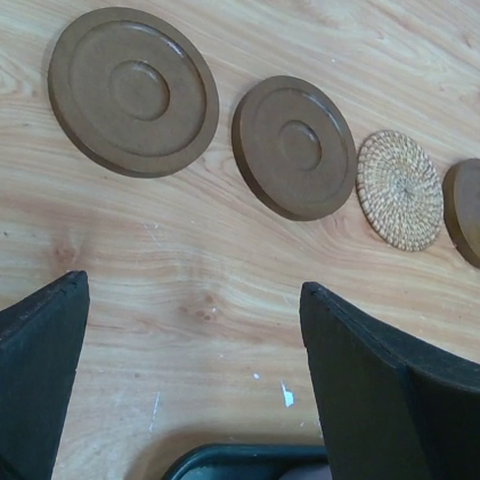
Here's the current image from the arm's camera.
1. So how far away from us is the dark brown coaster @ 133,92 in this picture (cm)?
Around 28 centimeters.
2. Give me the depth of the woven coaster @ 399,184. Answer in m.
Around 0.38 meters.
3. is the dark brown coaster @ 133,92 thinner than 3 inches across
No.
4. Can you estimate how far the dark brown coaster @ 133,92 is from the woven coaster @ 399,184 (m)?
Around 0.24 meters.
